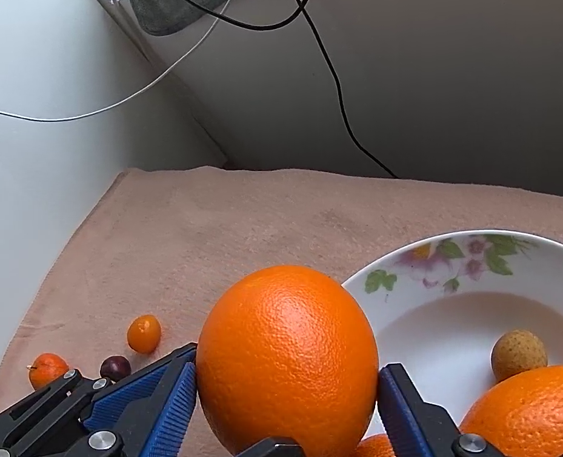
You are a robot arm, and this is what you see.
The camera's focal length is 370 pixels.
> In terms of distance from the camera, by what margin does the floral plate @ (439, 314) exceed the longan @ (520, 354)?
3.9cm
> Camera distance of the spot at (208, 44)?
39.8cm
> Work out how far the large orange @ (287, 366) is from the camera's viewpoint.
9.6cm
